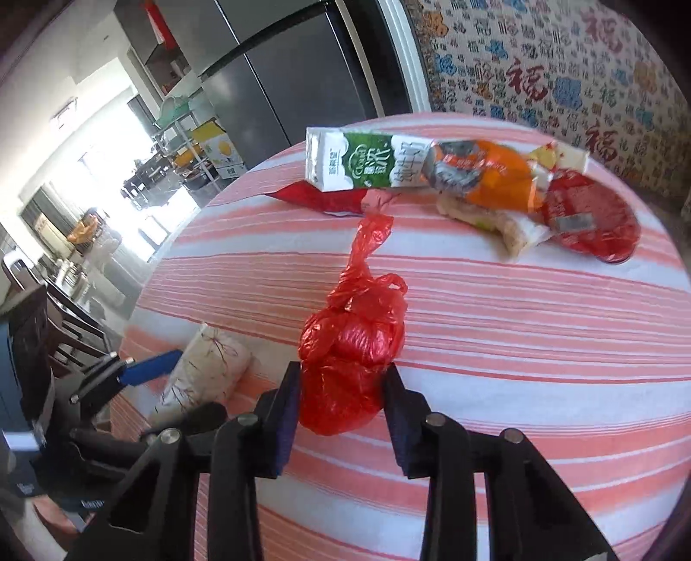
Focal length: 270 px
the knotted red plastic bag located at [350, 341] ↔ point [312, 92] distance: 89.9 centimetres.
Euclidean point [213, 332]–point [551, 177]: 22.8 centimetres.
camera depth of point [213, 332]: 13.7 centimetres.
